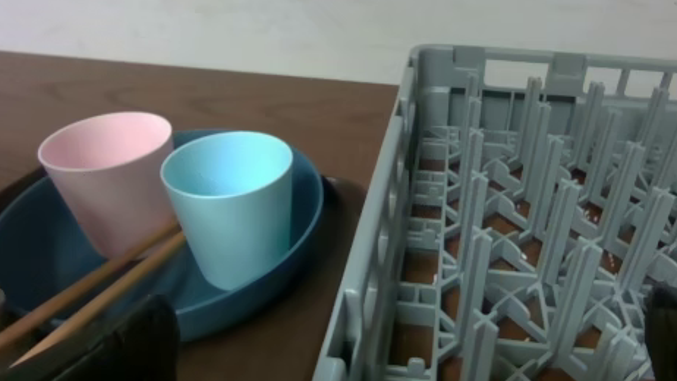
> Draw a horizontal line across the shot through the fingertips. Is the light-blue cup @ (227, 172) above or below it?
above
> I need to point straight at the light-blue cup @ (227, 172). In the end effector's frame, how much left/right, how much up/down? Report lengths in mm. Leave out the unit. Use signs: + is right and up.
-116, -68
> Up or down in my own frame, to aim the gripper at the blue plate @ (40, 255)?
down
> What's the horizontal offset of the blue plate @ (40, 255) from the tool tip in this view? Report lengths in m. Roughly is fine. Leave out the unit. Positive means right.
-0.24
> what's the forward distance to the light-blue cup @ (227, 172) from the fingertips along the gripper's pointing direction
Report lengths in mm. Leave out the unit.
209
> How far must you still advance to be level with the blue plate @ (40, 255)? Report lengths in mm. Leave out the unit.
178
